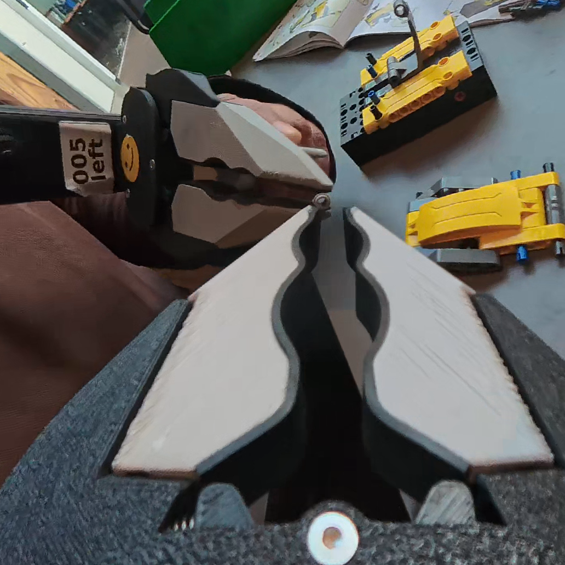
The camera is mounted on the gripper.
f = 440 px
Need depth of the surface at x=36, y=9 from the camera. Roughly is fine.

506 centimeters.

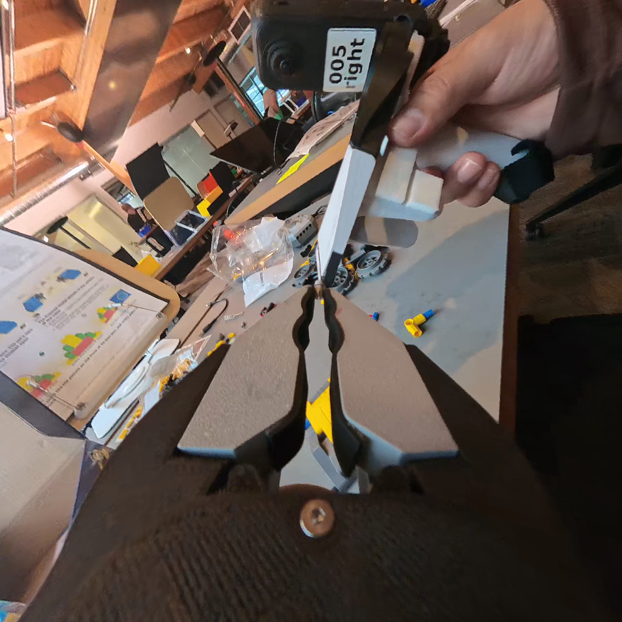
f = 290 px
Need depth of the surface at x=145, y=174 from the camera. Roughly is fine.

179 centimeters.

